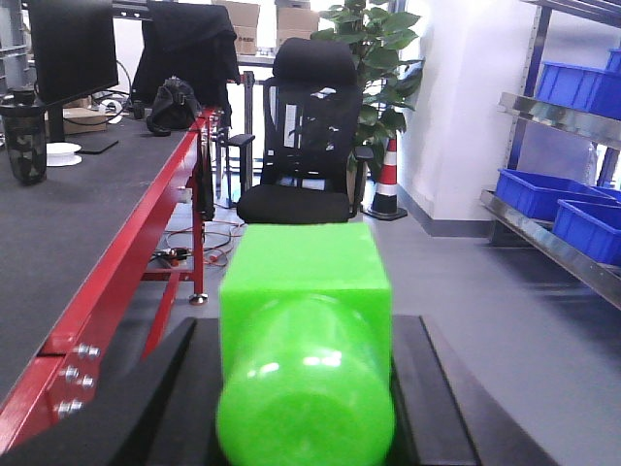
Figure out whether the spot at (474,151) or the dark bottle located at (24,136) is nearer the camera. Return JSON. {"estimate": "dark bottle located at (24,136)"}
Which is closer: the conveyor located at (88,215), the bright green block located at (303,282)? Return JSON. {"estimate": "bright green block"}
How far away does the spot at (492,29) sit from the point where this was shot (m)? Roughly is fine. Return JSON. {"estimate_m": 2.4}
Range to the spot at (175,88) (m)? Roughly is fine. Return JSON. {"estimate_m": 1.6}
